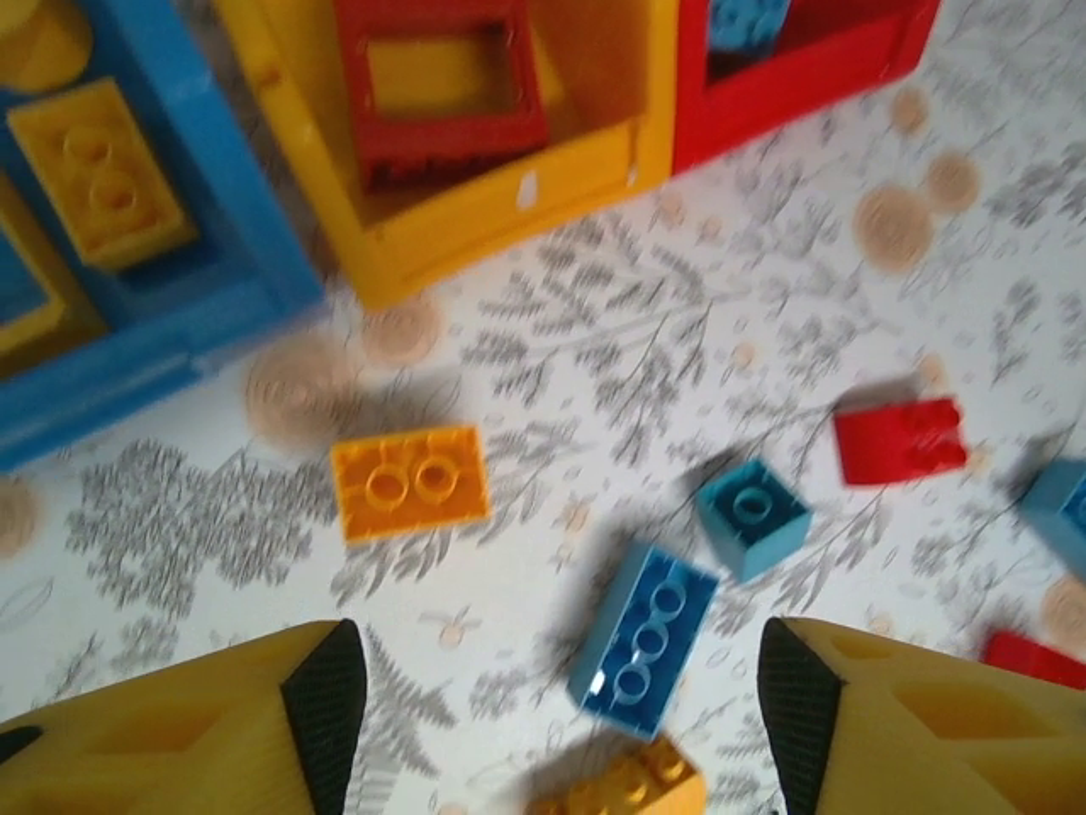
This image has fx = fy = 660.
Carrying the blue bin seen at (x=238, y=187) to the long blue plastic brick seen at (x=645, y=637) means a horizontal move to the right in the frame.
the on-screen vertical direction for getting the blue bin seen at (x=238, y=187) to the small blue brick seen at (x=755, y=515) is down
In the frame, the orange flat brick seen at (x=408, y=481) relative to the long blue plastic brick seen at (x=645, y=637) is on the left.
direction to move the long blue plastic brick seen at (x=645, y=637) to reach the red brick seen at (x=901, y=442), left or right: right
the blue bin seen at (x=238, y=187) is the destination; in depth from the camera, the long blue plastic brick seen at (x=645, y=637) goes closer
